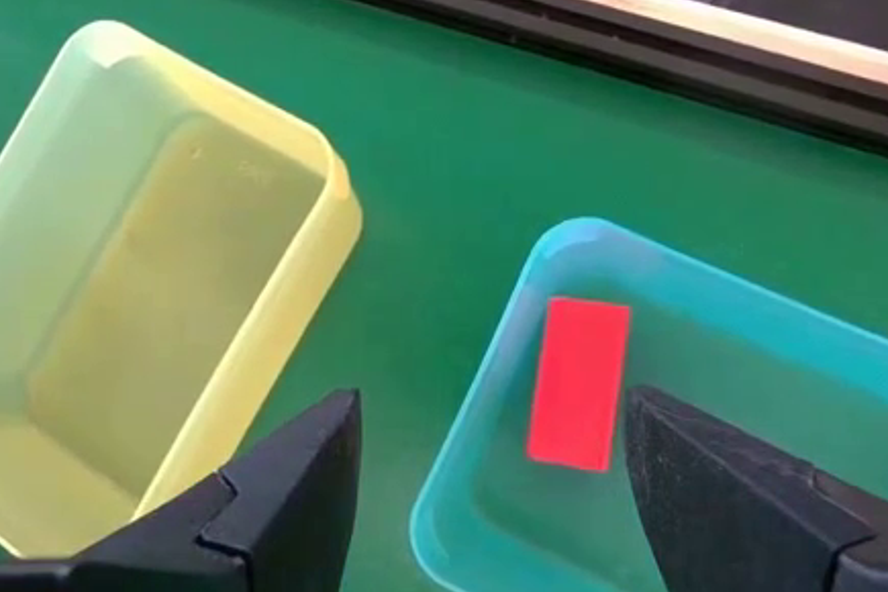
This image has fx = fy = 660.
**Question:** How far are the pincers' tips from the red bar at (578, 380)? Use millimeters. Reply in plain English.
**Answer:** From the end effector fingertips to the red bar at (578, 380) it is 151 millimeters.

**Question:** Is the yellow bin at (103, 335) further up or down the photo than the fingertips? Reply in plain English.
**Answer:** The yellow bin at (103, 335) is further up in the photo.

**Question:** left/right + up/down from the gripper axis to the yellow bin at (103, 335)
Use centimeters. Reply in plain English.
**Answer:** The sideways and vertical offset from the gripper's axis to the yellow bin at (103, 335) is 18.2 centimeters to the left and 7.5 centimeters down.

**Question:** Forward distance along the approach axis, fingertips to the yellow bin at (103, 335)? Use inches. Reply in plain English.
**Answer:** To be level with the yellow bin at (103, 335), the gripper must still advance 8.1 inches.

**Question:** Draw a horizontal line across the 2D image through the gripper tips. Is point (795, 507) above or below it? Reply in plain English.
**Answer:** Point (795, 507) appears below the gripper tips in the 2D image.

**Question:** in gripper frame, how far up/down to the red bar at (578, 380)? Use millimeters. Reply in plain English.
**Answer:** The up/down move of the end effector in its own frame that lines it up with the red bar at (578, 380) is 62 millimeters down.

